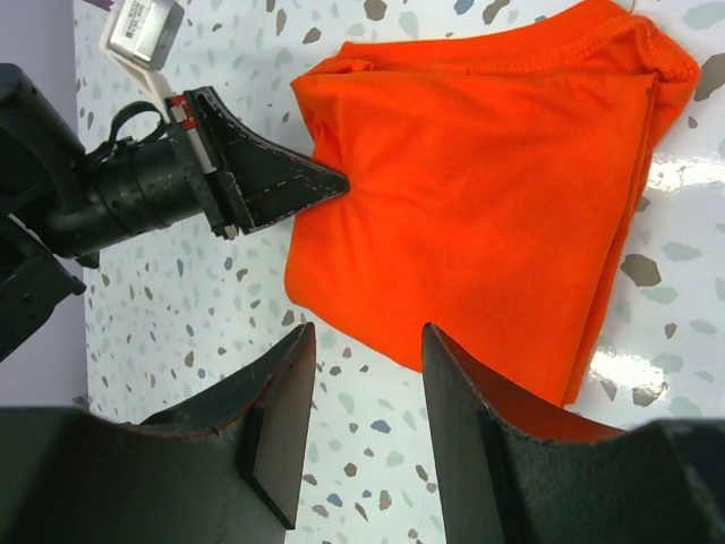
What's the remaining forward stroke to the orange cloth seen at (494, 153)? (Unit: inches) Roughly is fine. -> About 6 inches along the axis.
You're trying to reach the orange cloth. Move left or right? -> I'd say right.
